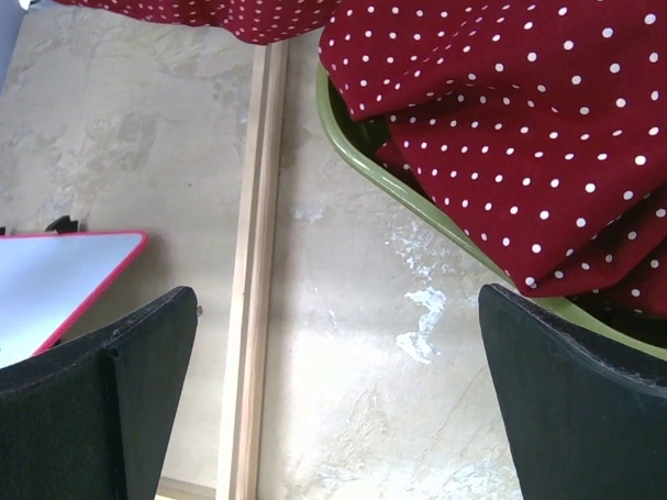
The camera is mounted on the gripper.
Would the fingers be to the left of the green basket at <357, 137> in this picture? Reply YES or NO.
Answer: YES
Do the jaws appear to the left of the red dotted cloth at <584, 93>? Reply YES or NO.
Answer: YES
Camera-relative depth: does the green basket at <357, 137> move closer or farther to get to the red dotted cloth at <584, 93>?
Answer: closer
